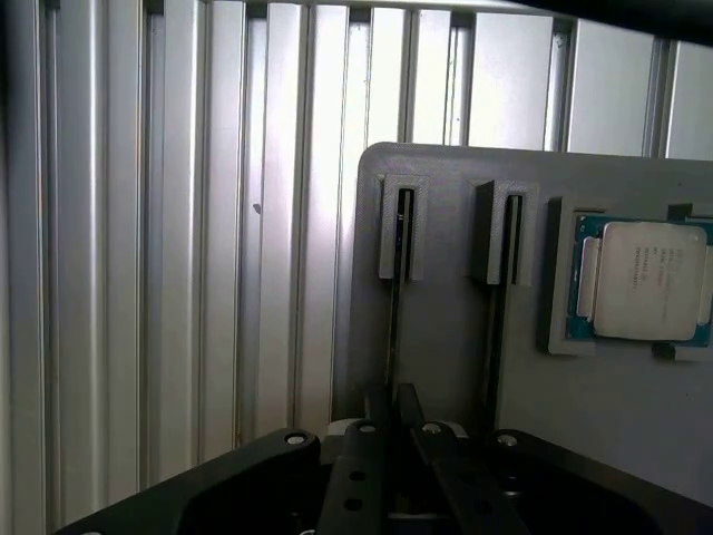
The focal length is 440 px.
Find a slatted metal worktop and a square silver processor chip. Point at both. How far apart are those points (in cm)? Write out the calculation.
Slatted metal worktop: pixel (168, 279), depth ≈ 17.8 cm
Square silver processor chip: pixel (641, 279), depth ≈ 15.5 cm
Difference in the image plane ≈ 17.8 cm
Depth difference = 17.8 - 15.5 = 2.3 cm
Straight-line distance = sqrt(difference in the image plane^2 + depth difference^2) = sqrt(17.8^2 + 2.3^2) = 17.9 cm
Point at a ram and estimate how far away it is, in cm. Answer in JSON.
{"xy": [394, 324], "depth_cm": 16.7}
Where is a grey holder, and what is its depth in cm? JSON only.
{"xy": [446, 333], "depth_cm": 17.1}
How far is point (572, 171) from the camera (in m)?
0.166
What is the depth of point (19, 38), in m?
0.170
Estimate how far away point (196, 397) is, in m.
0.182
